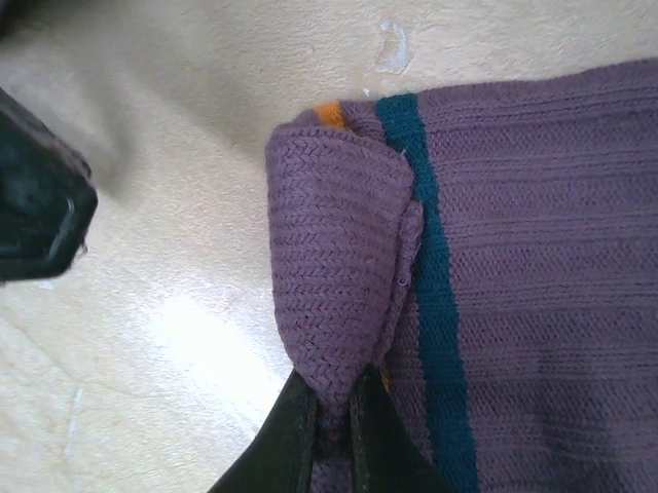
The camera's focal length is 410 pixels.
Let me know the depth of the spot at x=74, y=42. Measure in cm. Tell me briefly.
The spot at x=74, y=42 appears at a camera distance of 13.6 cm.
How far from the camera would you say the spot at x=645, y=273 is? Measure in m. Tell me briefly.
From the lens, the spot at x=645, y=273 is about 0.082 m away.
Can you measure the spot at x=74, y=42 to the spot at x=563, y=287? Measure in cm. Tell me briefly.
The 3D distance between the spot at x=74, y=42 and the spot at x=563, y=287 comes to 16.4 cm.
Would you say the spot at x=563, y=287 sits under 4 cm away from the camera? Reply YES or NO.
NO
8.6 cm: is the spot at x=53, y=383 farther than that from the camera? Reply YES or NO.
YES
